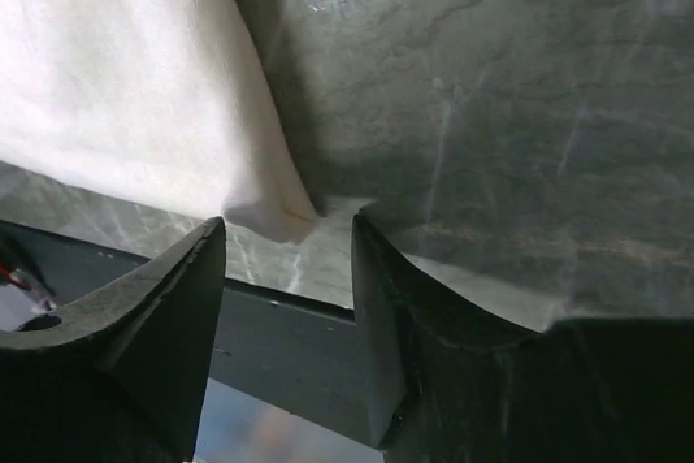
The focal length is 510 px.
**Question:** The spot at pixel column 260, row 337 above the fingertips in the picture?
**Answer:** no

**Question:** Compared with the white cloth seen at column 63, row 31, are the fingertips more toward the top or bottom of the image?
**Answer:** bottom

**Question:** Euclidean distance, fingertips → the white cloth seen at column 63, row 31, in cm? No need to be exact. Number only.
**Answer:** 8

